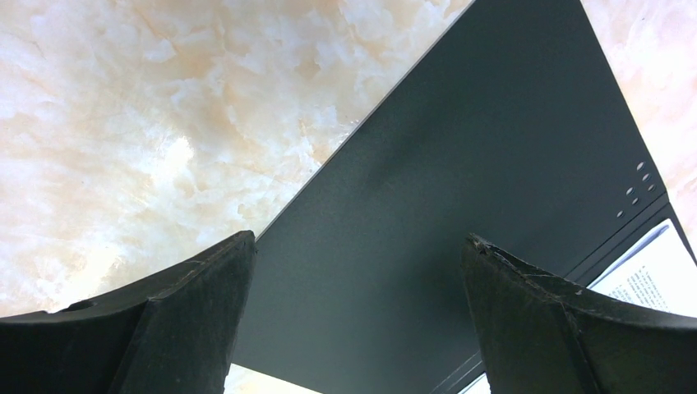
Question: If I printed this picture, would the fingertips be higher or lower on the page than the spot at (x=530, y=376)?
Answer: Higher

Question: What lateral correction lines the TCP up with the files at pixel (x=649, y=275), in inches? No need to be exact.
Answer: Right: 11 in

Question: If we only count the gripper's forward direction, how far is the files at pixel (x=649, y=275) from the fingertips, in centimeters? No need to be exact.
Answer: 8 cm

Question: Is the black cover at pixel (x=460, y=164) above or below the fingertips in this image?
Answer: Above

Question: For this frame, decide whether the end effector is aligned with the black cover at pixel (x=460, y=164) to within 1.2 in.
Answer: No

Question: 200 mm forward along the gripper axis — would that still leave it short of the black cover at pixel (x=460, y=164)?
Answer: No

